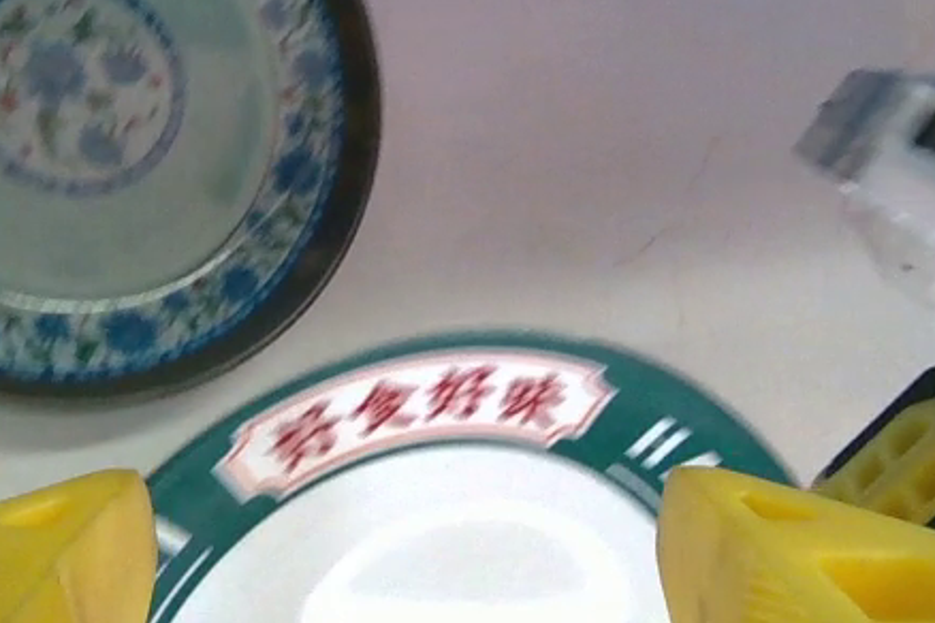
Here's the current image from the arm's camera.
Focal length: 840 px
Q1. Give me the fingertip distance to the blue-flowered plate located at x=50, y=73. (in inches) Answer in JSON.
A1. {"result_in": 6}

